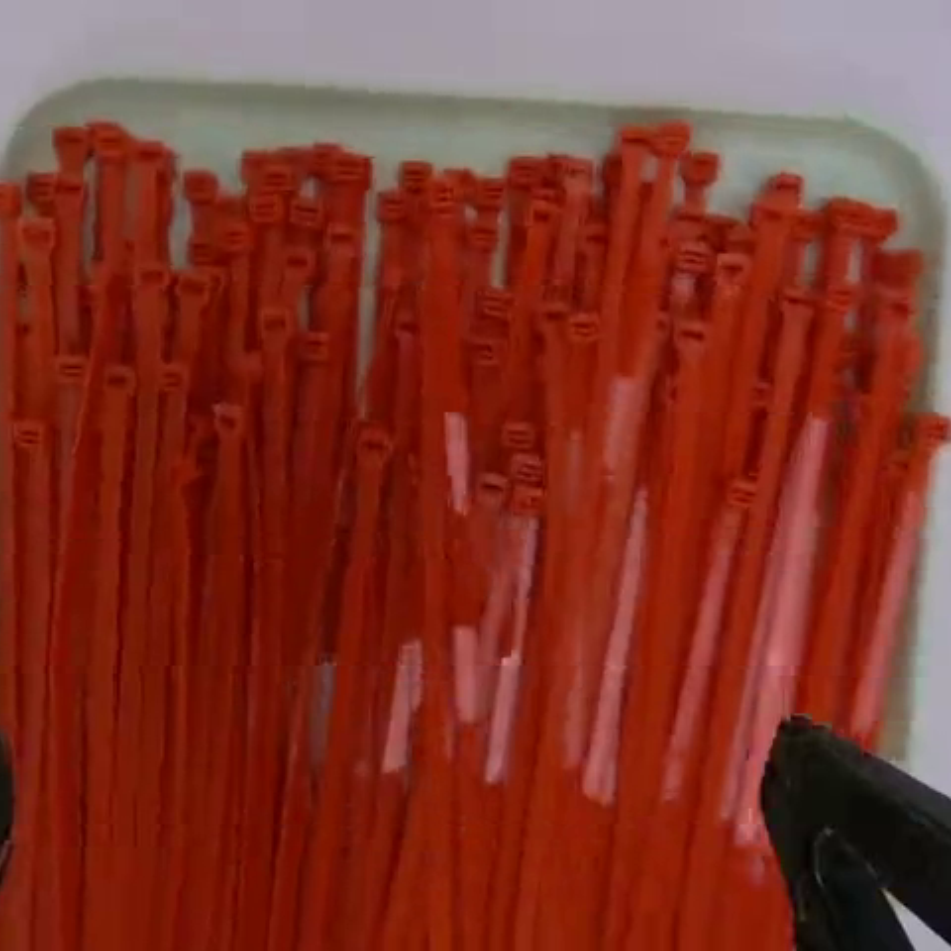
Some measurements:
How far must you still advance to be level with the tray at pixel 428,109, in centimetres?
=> 17.2 cm
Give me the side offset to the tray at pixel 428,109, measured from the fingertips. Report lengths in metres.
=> 0.012 m to the right
